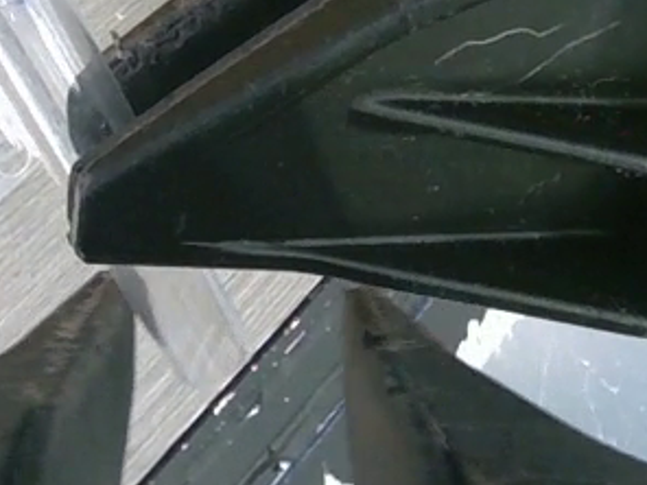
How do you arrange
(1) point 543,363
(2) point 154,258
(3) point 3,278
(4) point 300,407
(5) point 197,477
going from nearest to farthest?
(2) point 154,258 < (3) point 3,278 < (5) point 197,477 < (4) point 300,407 < (1) point 543,363

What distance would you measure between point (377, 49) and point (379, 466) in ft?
0.160

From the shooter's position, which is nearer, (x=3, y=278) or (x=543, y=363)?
(x=3, y=278)

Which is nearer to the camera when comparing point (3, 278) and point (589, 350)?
point (3, 278)

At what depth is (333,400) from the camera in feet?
1.682

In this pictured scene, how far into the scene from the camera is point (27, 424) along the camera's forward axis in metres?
0.086

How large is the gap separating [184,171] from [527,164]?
4.4 cm

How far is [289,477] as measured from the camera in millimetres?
493

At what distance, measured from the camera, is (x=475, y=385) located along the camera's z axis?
0.330 ft

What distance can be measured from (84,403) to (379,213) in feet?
0.140

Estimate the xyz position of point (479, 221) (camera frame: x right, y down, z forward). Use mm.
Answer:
(20, -3, 126)

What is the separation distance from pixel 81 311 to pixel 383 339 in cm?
3.9

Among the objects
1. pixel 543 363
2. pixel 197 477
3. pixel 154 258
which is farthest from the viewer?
pixel 543 363

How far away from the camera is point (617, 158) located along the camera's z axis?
0.375ft

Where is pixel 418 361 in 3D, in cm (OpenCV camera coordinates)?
(1.0, 1.3, 10.7)

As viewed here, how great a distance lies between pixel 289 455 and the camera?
0.494 meters

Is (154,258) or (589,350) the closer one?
(154,258)

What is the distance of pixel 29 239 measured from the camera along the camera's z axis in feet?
1.258

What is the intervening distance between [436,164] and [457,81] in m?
0.012

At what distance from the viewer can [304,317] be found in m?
0.492

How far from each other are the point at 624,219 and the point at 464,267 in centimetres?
2.4

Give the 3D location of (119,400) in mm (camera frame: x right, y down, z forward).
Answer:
(-30, 23, 140)

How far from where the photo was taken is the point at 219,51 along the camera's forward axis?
4.63 inches
